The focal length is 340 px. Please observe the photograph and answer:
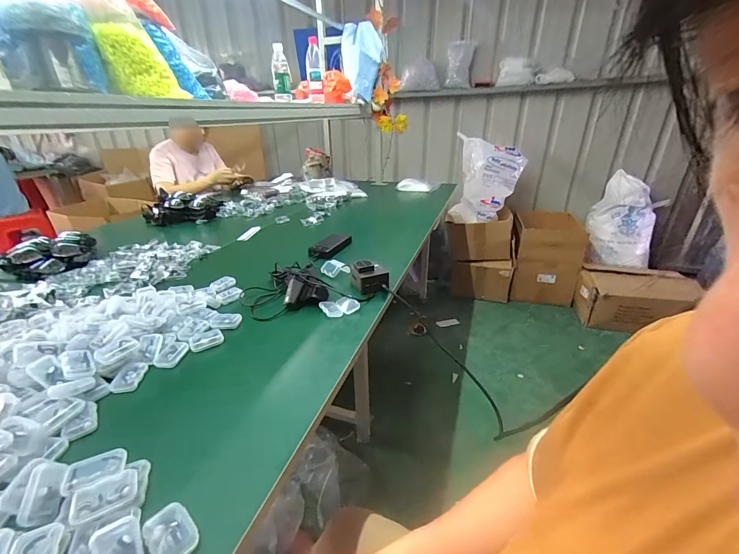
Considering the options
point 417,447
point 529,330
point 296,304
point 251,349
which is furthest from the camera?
point 529,330

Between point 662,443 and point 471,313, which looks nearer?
point 662,443

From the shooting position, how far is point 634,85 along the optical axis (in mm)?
1844

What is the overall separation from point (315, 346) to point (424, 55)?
6.154 ft

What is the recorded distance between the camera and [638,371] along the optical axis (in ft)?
0.684

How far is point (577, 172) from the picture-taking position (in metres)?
2.101

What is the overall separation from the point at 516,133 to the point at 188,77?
1785mm

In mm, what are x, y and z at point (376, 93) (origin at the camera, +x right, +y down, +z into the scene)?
(36, -882, 1626)

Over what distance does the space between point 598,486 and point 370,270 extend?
614mm

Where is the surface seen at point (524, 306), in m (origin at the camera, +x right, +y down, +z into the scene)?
(0.913, 0.176, 1.994)

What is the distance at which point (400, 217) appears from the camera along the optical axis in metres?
1.729

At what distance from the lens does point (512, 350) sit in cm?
167.4

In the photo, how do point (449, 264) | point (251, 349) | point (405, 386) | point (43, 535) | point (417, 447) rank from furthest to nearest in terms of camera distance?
point (449, 264)
point (405, 386)
point (417, 447)
point (251, 349)
point (43, 535)

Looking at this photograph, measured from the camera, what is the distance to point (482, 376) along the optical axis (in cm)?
154.1

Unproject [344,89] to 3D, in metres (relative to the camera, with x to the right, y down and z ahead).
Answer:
(-0.104, -0.773, 1.389)

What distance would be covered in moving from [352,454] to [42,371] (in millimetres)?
908

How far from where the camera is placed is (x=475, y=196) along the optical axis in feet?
6.769

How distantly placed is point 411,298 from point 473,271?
40.6 centimetres

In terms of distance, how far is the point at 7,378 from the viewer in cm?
47.7

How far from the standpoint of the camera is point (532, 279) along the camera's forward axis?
6.548 ft

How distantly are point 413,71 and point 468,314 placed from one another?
4.662ft

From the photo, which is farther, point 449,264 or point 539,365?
point 449,264

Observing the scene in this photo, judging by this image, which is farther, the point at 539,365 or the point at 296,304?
the point at 539,365
